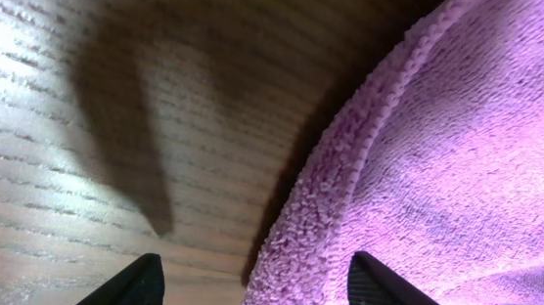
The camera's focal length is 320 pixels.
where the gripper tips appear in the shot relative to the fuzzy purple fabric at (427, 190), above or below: below
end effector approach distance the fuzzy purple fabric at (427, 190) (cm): 2.8
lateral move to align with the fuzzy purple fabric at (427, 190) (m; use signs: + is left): -0.065
